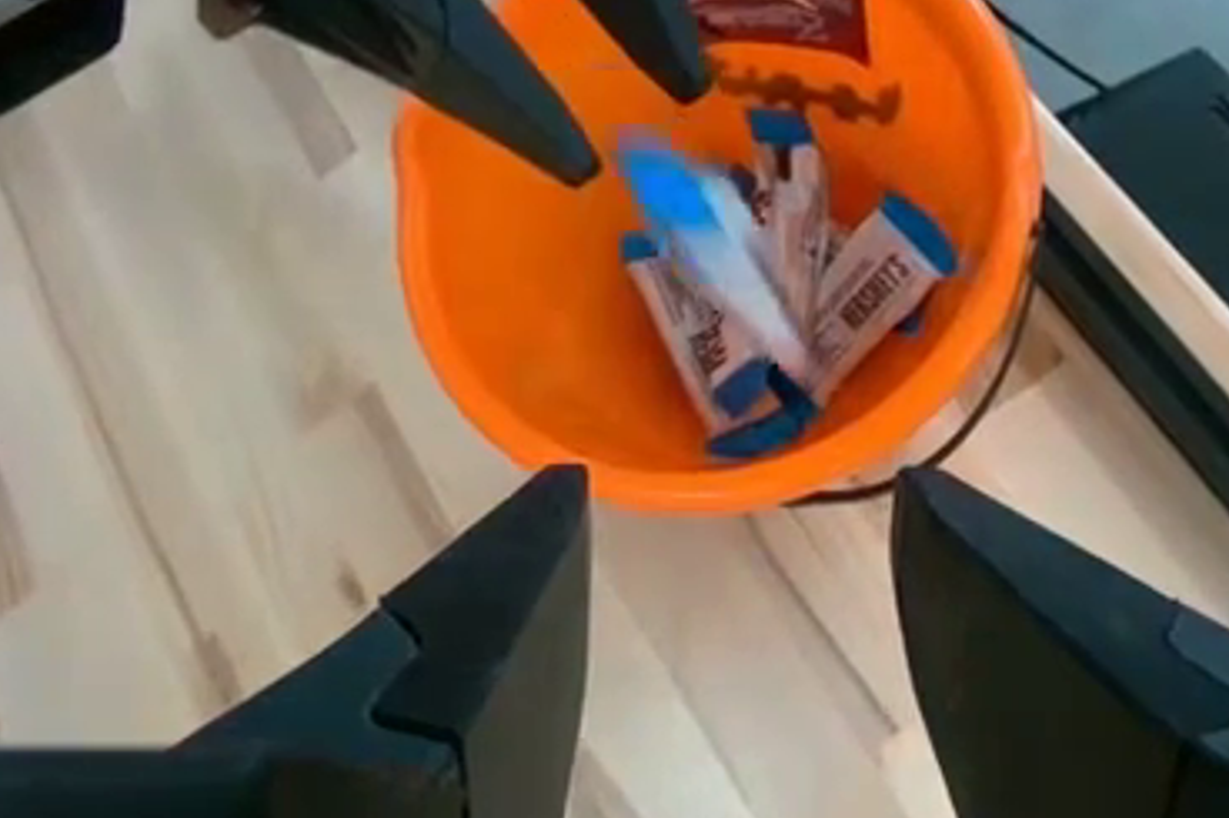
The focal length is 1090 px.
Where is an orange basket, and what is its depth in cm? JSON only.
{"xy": [883, 51], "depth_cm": 31.7}
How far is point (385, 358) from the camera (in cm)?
44.7
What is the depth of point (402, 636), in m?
0.070
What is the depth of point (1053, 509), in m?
0.360
